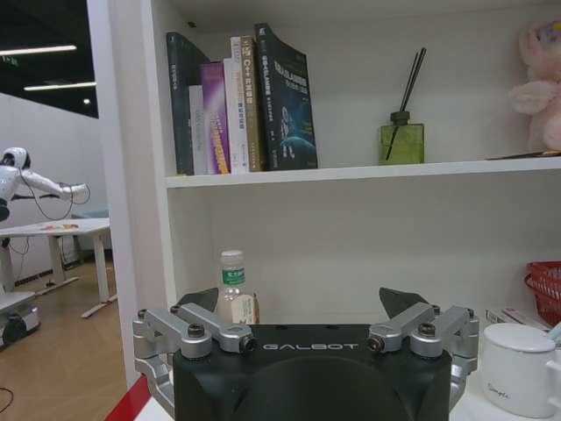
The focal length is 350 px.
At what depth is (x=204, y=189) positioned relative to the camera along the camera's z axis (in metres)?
0.809

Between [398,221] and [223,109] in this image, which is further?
[398,221]

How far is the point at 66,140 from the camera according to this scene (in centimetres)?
490.1

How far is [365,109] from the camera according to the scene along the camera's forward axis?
77.7 centimetres

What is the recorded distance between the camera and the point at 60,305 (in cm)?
327.4

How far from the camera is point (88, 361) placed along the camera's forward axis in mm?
2189

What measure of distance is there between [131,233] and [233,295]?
0.393 meters

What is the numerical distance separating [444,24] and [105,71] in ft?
2.573

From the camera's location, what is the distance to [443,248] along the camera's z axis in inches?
31.50

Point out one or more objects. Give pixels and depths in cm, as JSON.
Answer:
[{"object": "small bottle", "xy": [235, 293], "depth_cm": 62.5}, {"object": "white mug", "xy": [516, 369], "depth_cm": 45.9}]

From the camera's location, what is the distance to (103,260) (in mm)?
3113

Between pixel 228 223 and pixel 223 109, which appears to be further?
pixel 228 223

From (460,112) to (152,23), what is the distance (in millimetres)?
648

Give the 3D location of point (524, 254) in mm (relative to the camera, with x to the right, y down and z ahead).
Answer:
(555, 90, 786)

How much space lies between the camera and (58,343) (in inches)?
97.34

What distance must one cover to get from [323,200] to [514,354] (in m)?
0.470

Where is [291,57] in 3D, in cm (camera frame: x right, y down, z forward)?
(1.8, -32.5, 70.5)

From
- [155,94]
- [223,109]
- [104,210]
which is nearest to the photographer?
[155,94]
